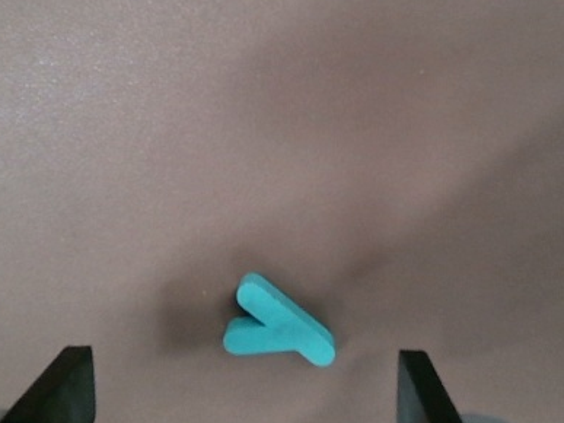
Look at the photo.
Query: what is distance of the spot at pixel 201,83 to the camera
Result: Roughly 15.7 cm from the viewpoint.
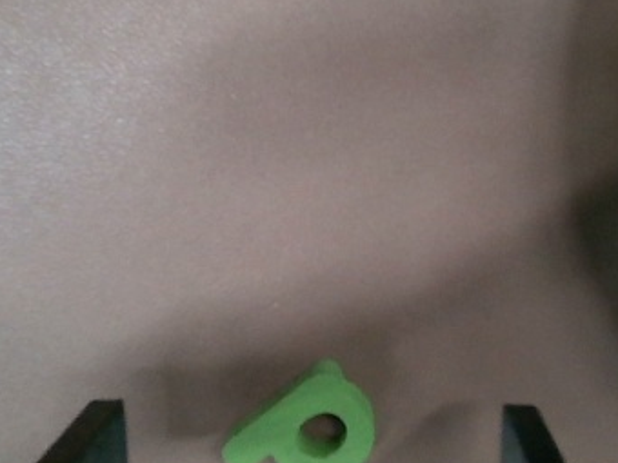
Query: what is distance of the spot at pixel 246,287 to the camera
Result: Roughly 16.4 cm from the viewpoint.
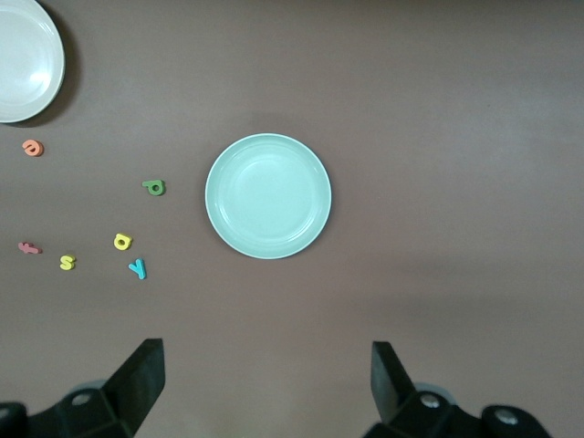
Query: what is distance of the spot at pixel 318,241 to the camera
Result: Roughly 59.4 cm from the viewpoint.
